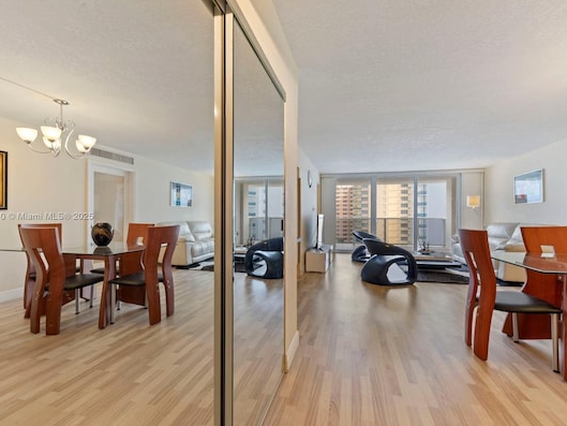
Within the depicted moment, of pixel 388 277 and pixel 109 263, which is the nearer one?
pixel 109 263

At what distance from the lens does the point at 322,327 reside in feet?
8.49

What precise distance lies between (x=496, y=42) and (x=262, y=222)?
212 centimetres

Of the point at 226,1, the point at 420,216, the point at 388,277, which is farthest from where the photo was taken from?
the point at 420,216

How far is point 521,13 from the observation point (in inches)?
63.7

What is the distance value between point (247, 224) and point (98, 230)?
0.75m

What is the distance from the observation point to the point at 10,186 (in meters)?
1.12

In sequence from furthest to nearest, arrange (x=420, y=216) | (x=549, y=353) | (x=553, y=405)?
(x=420, y=216) > (x=549, y=353) > (x=553, y=405)

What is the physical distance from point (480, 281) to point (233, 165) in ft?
6.85

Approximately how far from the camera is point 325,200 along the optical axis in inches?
332

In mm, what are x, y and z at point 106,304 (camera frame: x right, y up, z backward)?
(-1128, -587, -1822)

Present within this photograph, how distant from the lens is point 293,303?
2.13m

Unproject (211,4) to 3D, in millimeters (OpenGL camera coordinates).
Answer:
(-281, 826, -1121)

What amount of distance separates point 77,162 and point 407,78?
103 inches

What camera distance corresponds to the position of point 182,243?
1.50 meters

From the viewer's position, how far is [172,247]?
159cm

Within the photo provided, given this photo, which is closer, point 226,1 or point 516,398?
point 226,1

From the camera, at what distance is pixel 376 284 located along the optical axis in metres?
4.28

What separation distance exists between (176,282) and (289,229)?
84 cm

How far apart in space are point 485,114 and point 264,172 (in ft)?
10.9

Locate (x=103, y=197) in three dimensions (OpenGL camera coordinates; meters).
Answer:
(-0.90, 0.07, -1.44)

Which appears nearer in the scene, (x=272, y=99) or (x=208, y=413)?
(x=208, y=413)

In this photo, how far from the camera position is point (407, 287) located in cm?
410
